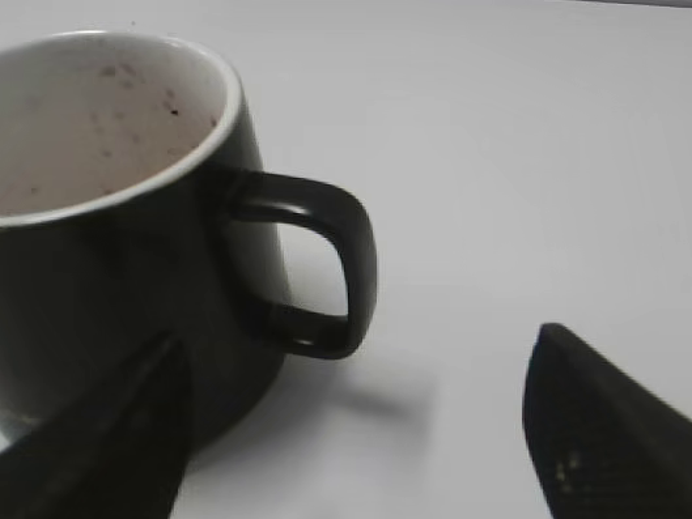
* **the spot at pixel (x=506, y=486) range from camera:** 7 in
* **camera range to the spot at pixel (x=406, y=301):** 8 in
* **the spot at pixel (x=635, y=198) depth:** 10 in
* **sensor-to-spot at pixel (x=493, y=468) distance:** 7 in
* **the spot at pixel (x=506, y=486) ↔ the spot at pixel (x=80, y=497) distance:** 5 in
